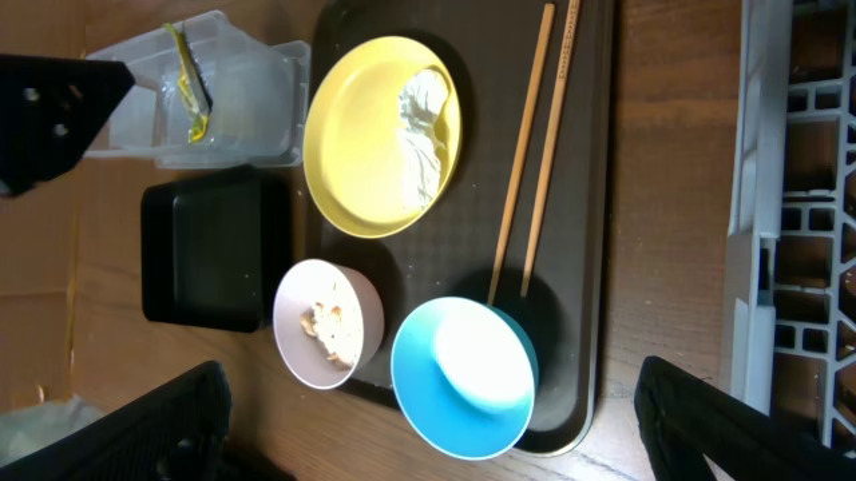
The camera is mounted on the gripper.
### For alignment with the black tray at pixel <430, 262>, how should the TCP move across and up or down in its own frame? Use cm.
Aligning the claw with the black tray at pixel <430, 262> in the gripper's frame takes 0.3 cm to the right and 10.9 cm down.

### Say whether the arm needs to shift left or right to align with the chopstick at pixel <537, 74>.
Compared with the jaws, the chopstick at pixel <537, 74> is off to the right.

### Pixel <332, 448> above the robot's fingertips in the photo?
No.

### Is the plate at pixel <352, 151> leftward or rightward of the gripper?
To line up with the plate at pixel <352, 151>, the gripper must shift left.

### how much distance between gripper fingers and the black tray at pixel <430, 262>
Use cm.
Measured at the fingertips, my distance to the black tray at pixel <430, 262> is 29.2 cm.

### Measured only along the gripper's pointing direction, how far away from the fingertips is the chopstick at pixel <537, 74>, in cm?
Looking down the gripper's axis, the fingertips are behind the chopstick at pixel <537, 74> by 28.3 cm.

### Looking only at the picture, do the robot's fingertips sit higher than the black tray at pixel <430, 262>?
No.

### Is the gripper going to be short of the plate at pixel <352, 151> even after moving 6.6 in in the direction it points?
yes

